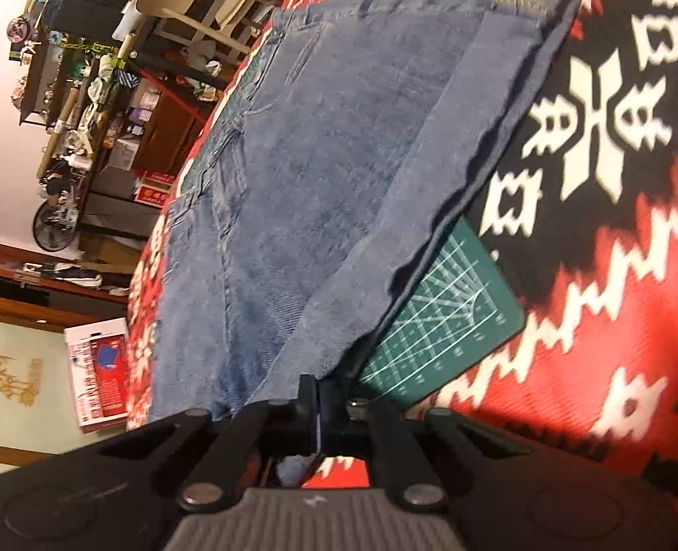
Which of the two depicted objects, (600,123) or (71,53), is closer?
(600,123)

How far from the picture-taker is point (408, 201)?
0.513 ft

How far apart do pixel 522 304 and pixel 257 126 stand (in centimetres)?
27.0

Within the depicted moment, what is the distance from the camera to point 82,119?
5.043ft

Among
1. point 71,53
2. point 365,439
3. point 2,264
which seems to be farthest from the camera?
point 2,264

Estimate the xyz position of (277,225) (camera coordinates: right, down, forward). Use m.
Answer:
(-0.040, -0.033, 0.239)

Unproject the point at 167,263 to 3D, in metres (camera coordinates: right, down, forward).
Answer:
(-0.223, -0.017, 0.457)

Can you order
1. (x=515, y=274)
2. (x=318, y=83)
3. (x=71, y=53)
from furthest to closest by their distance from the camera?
(x=71, y=53) > (x=318, y=83) > (x=515, y=274)

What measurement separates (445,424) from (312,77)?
0.25 metres

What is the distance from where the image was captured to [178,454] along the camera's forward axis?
0.07m

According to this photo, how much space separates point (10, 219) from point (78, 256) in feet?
2.13

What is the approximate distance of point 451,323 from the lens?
0.14m

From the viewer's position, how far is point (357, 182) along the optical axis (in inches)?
7.38

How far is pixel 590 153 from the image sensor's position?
0.339 feet

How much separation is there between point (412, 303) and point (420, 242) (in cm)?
2.5

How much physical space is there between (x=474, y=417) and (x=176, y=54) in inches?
76.18

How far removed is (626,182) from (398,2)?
0.18 metres

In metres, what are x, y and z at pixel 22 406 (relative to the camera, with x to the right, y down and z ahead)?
(-1.421, 0.580, 1.166)

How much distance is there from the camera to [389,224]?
0.16m

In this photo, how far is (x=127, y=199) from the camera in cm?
226.7

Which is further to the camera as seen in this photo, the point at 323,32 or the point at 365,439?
the point at 323,32

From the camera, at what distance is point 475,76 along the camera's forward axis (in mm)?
139
